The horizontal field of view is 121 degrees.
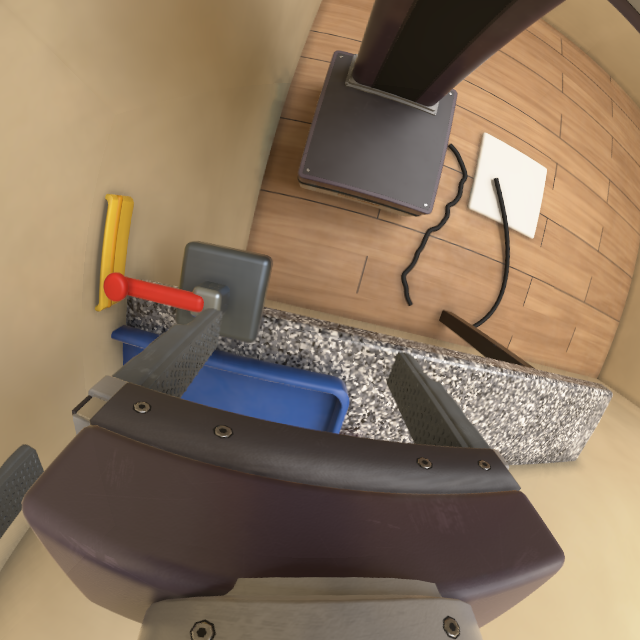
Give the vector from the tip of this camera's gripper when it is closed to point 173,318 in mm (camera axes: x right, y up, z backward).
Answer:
(-165, 20, -145)

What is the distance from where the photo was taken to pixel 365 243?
1.044 meters

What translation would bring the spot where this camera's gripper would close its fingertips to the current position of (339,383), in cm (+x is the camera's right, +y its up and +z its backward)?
(3.0, -5.4, -15.3)

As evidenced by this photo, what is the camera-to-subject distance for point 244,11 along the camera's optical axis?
30.1cm

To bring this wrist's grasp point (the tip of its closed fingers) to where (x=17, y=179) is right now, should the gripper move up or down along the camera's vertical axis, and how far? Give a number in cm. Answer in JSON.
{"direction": "up", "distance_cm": 11.0}

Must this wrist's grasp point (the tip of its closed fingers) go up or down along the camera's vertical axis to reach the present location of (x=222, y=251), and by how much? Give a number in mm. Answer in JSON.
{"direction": "up", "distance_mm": 83}

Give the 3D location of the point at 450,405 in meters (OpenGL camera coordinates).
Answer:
(0.060, -0.039, -0.127)

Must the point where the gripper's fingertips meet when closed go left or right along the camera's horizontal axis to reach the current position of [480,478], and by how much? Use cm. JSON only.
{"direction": "right", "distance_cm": 5.0}

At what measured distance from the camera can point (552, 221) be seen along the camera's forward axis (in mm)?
1025

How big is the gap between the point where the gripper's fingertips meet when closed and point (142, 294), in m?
0.159

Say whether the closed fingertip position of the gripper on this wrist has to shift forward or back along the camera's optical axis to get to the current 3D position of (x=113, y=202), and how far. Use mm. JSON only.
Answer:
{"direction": "forward", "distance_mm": 42}

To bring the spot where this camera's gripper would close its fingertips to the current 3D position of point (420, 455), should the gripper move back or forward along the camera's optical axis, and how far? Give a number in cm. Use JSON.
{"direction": "back", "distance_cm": 11.3}

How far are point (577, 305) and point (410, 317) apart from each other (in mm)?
960

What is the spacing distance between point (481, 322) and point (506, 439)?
826 millimetres

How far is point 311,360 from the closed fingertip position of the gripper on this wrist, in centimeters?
16.8

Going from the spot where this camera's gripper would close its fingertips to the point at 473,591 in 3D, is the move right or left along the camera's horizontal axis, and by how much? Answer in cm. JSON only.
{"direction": "right", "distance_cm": 3.5}

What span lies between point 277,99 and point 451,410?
99.0cm

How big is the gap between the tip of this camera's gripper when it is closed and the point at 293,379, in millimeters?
145

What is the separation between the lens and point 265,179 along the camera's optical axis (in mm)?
965

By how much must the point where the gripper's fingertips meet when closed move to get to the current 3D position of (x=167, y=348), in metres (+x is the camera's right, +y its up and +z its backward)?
(-0.054, 0.007, 0.073)
